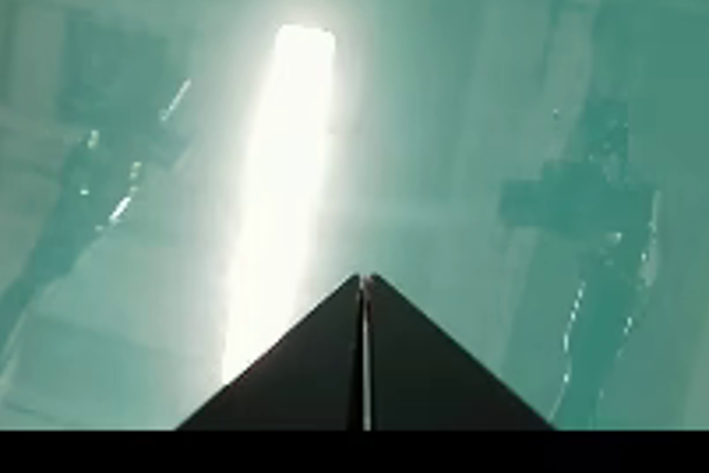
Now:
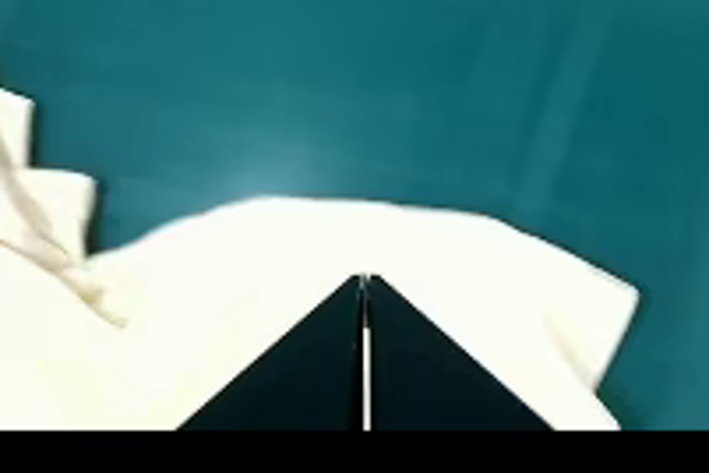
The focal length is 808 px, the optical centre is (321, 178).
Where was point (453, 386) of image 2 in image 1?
on the gripper
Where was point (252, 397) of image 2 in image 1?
on the gripper
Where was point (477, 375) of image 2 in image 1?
on the gripper
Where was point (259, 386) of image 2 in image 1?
on the gripper
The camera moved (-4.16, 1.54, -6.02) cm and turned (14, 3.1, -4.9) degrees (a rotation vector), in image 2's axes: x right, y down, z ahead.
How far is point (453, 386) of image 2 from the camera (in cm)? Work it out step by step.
Same point in image 1: it moves with the camera, so can't triangulate
Depth by eye: about 11.7 cm
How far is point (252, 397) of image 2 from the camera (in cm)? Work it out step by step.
Same point in image 1: it moves with the camera, so can't triangulate
Depth by eye: about 11.2 cm
